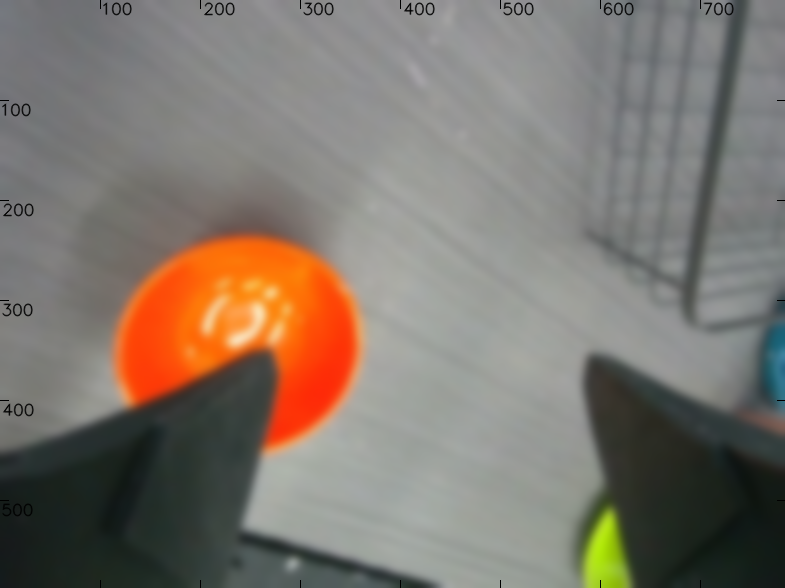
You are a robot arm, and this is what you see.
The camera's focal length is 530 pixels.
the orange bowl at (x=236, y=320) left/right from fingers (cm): left: 10.2
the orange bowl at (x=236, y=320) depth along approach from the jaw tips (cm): 8.6
